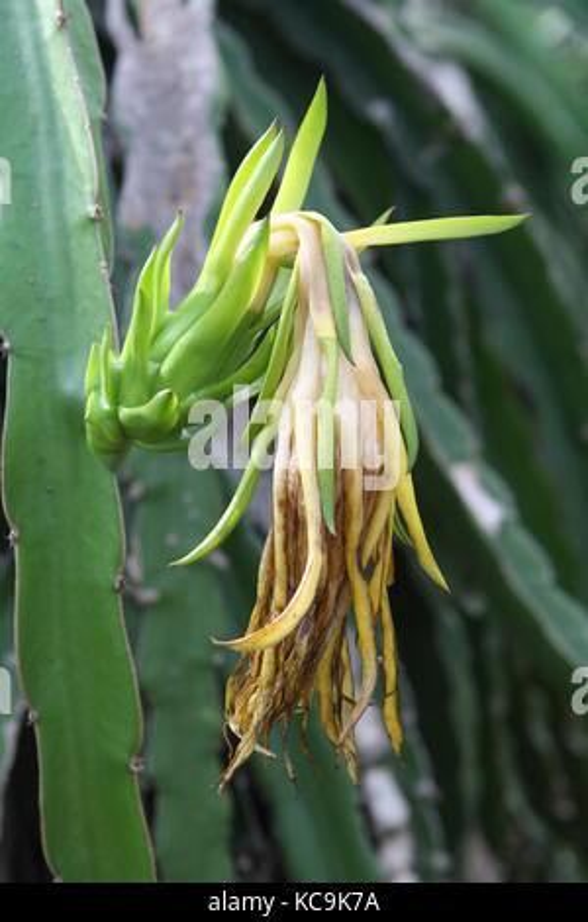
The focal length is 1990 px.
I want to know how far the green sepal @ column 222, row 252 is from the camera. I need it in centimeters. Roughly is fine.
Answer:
80cm
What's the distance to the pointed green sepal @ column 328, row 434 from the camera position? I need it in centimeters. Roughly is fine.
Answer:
75cm
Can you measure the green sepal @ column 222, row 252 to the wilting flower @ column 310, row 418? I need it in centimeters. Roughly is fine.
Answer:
8cm
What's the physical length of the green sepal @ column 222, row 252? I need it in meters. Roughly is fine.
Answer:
0.10m
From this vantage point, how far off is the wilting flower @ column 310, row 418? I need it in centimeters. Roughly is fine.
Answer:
77cm
